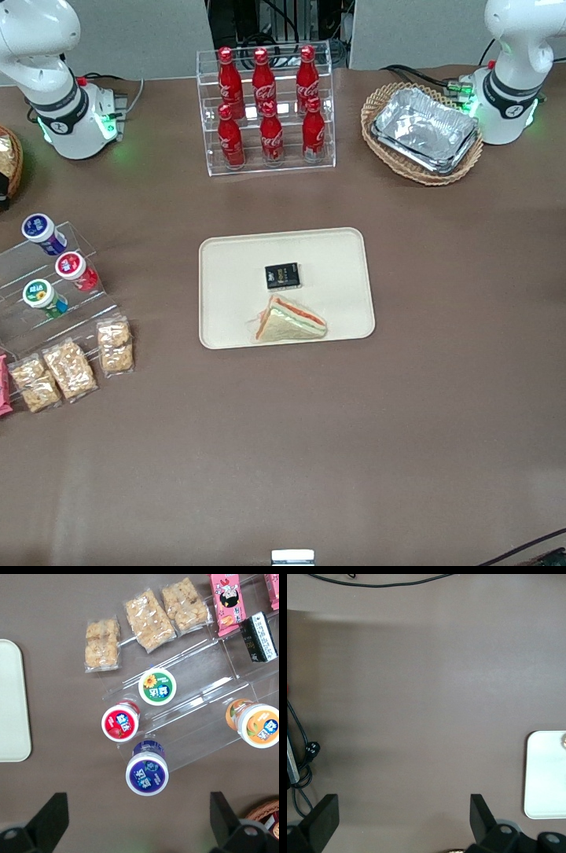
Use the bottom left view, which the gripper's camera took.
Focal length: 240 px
### I need to know whether the blue-lidded canister at pixel (147,772) is less than 0.1 m from the hand's fingertips.
No.

